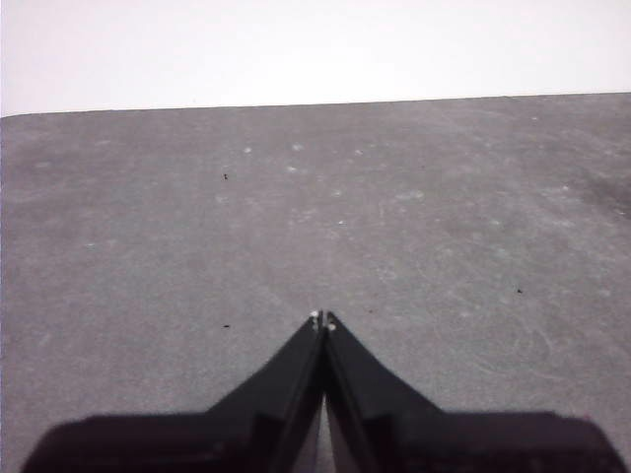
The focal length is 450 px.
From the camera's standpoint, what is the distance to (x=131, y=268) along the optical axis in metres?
0.36

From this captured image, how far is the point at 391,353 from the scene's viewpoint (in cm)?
29.3

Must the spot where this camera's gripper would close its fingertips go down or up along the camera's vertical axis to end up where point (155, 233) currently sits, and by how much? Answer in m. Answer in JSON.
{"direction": "up", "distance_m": 0.031}

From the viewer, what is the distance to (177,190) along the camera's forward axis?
48.7 centimetres

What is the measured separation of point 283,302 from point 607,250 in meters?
0.29

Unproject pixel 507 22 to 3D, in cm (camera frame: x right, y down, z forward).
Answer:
(31.5, -36.9, 77.0)

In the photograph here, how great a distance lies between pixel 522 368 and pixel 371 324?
0.325 feet

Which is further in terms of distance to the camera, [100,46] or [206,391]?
[100,46]

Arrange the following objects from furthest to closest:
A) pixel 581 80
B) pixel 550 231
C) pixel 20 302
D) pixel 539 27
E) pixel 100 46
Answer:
pixel 581 80 > pixel 539 27 > pixel 100 46 > pixel 550 231 > pixel 20 302

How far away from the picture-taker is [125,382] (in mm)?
269

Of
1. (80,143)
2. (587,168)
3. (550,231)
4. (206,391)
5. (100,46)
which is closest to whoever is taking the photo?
(206,391)

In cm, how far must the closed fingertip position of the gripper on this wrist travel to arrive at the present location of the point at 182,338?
19.6

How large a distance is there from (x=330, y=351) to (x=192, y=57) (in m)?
0.71

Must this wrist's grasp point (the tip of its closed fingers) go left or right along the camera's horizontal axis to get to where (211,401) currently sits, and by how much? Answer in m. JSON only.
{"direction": "left", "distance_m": 0.064}

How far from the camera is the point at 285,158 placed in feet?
1.88

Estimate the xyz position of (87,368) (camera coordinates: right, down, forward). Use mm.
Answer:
(-146, 81, 278)

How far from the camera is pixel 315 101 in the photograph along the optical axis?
2.568ft

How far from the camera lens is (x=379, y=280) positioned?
35.9 centimetres

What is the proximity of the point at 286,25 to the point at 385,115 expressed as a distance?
21.3 cm

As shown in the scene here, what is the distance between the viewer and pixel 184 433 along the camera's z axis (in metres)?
0.05

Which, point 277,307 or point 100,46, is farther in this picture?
point 100,46

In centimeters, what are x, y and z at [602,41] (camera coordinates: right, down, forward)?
(51.0, -35.7, 81.6)

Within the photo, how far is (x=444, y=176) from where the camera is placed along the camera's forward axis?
531mm

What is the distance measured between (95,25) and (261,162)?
1.175 feet

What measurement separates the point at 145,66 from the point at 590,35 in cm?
77.1

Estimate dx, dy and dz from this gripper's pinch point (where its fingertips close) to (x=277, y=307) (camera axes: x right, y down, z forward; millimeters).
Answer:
(-33, 25, 196)

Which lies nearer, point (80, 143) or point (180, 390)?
point (180, 390)
